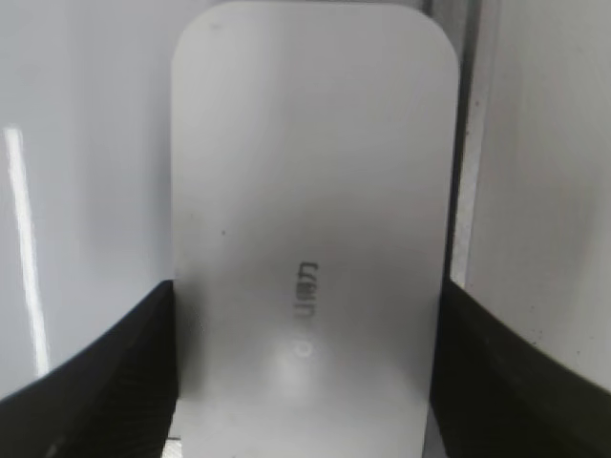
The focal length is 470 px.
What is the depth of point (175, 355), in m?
0.105
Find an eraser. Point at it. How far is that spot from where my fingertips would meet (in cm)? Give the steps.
Where the fingertips would meet: pixel (303, 309), depth ≈ 12.1 cm
Eraser: pixel (305, 191), depth ≈ 10.2 cm
Ahead = object depth − fingertip depth = 10.2 − 12.1 = -1.9 cm
Right of the fingertips ≈ 0.1 cm
Down from the fingertips ≈ -3.0 cm
Straight-line distance = √(ahead² + right² + down²) = √((-1.9)² + 0.1² + (-3.0)²) = 3.6 cm
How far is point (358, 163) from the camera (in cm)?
10.2
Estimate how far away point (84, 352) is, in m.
0.084
